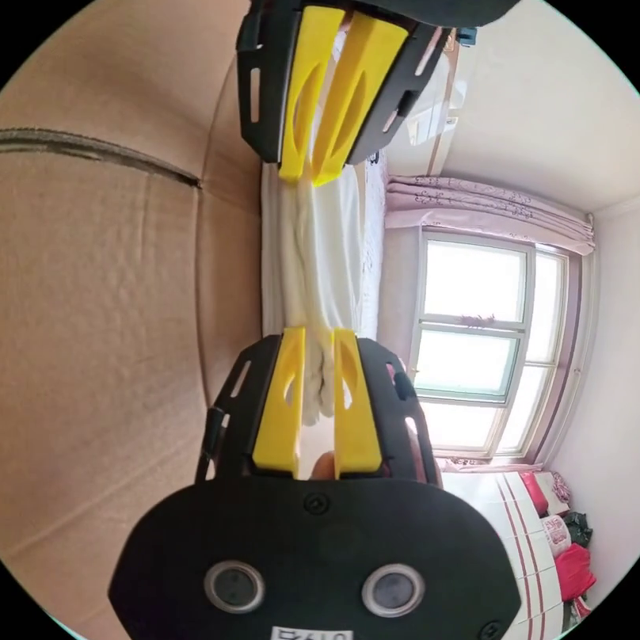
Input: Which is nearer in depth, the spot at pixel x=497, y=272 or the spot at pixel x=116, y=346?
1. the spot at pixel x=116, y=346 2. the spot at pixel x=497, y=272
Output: 1. the spot at pixel x=116, y=346
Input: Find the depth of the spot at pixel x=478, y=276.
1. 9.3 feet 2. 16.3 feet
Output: 1. 9.3 feet
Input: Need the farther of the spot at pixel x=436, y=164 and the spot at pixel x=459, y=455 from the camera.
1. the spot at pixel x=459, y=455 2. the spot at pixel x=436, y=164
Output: 1. the spot at pixel x=459, y=455
